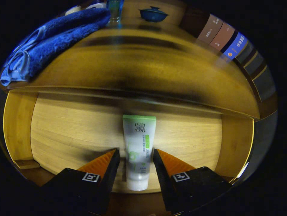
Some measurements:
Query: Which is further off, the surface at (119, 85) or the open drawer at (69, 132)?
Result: The open drawer at (69, 132).
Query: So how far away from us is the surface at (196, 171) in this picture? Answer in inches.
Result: 2.4 in.
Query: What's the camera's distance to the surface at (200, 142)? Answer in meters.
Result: 0.169 m.
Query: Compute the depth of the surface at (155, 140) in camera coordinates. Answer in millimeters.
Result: 156 mm.
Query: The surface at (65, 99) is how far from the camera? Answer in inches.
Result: 5.9 in.
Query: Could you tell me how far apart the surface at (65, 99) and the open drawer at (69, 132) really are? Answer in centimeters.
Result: 7.4 cm.
